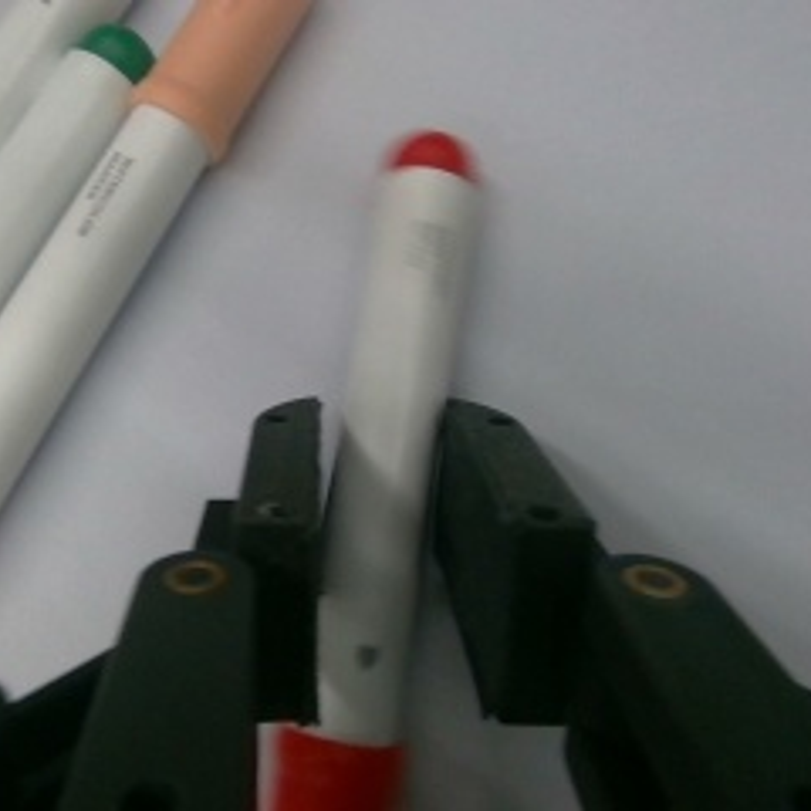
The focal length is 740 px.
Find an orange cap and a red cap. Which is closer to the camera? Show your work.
Orange cap: at (211, 72), depth ≈ 12.0 cm
Red cap: at (336, 775), depth ≈ 8.1 cm
Comparison: 8.1 < 12.0
Closer to the camera: red cap
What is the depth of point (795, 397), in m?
0.112
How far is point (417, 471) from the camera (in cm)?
8.9
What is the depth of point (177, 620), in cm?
6.2
